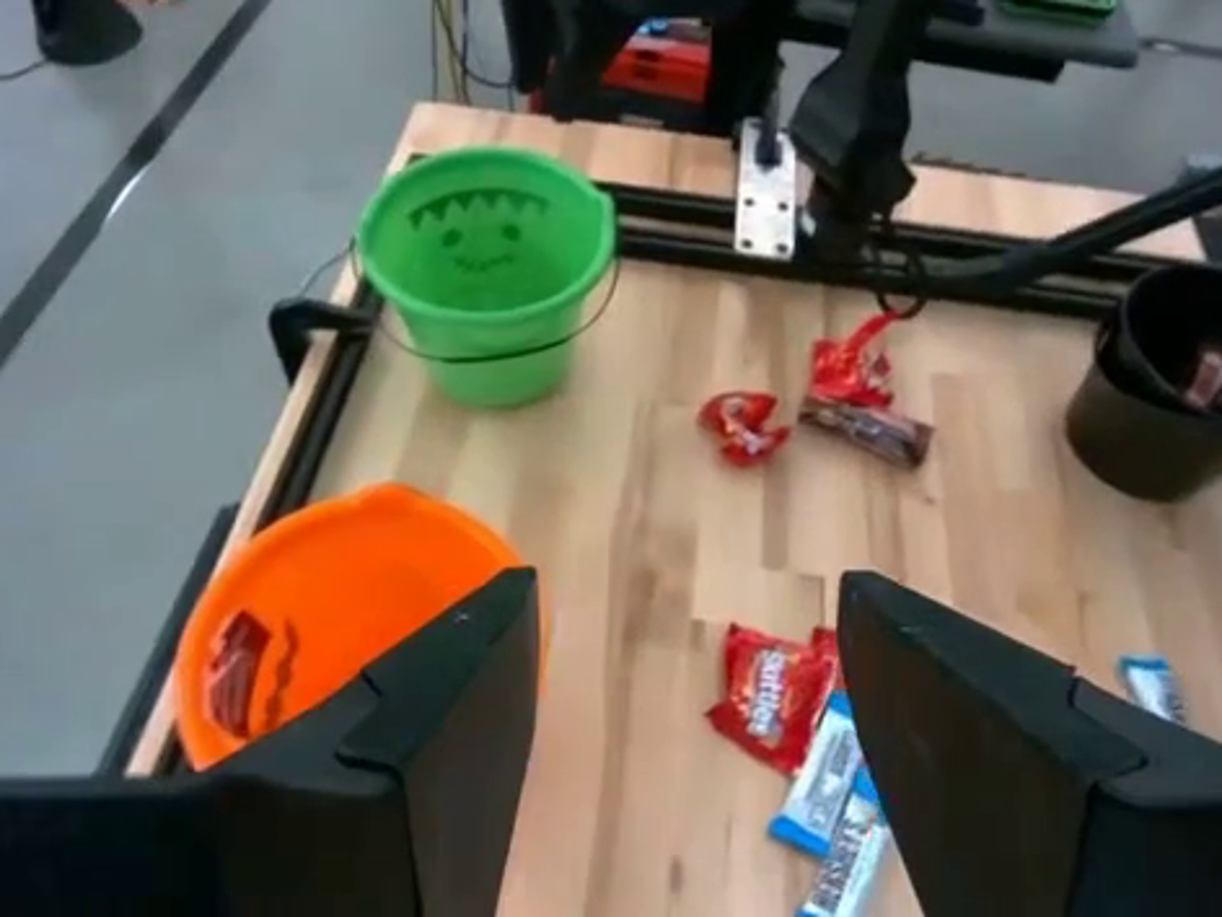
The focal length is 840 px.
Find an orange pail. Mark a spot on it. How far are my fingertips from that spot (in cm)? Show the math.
Where the fingertips would meet: at (693, 606), depth ≈ 11.0 cm
Orange pail: at (340, 594), depth ≈ 47.2 cm
Forward = object depth − fingertip depth = 47.2 − 11.0 = 36.2 cm
Right of the fingertips ≈ -16.5 cm
Down from the fingertips ≈ 5.7 cm
Straight-line distance = √(forward² + right² + down²) = √(36.2² + (-16.5)² + 5.7²) = 40.2 cm
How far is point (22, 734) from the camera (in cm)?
129.7
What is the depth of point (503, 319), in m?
0.510
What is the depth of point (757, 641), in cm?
53.4
